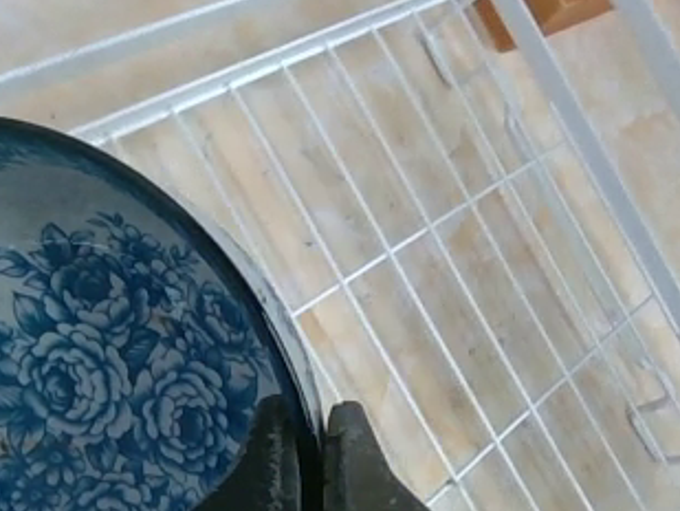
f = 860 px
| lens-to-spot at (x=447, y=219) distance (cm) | 41.9 |
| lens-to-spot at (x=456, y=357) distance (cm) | 39.4 |
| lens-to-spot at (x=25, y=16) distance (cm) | 33.4 |
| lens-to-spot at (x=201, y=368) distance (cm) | 15.8 |
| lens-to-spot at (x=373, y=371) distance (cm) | 36.7 |
